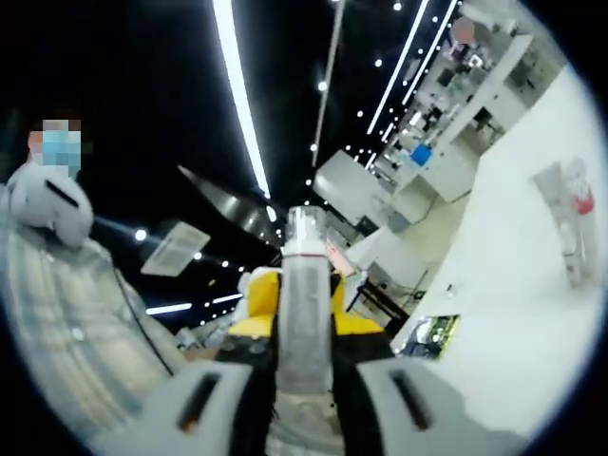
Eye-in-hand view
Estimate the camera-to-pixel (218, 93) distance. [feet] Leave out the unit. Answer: 5.4
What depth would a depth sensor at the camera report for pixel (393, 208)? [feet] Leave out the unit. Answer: 12.7
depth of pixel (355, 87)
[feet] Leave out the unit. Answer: 10.9
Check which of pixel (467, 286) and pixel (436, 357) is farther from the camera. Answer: pixel (467, 286)
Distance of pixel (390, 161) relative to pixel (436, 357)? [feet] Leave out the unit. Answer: 19.2
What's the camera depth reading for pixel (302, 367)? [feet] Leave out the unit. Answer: 0.3
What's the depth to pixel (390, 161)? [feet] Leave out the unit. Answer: 17.1
